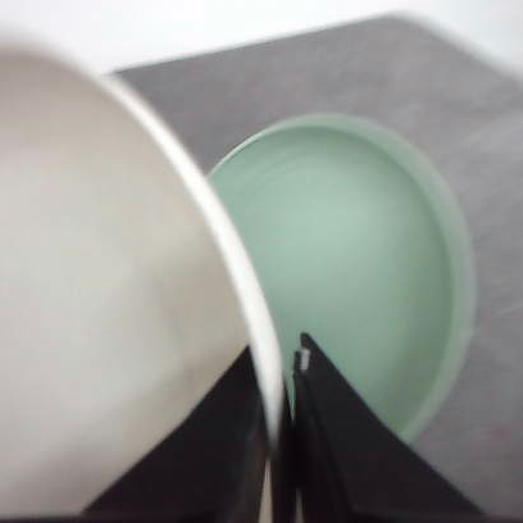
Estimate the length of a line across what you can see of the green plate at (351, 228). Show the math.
Real span ≈ 18.8 cm
Edge pixels: (304, 116), (424, 423)
Span in the image = √((424 − 304)² + (423 − 116)²) = 330 px
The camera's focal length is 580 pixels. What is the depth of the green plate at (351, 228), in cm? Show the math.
Depth = focal length × real span / span in the image = 580 × 18.8 / 330 = 33.0 cm
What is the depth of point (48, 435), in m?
0.174
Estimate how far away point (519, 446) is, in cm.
40.2
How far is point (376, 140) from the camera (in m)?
0.358
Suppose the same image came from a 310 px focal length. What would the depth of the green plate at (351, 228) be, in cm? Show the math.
Depth = focal length × real span / span in the image = 310 × 18.8 / 330 = 17.7 cm
